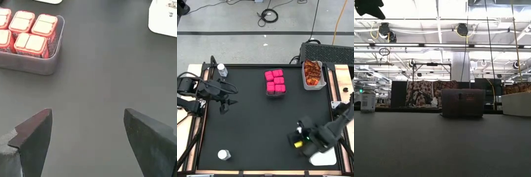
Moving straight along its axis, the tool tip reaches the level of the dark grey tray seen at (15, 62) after 27.8 cm.
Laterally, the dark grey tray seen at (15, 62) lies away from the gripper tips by 14.7 cm left.
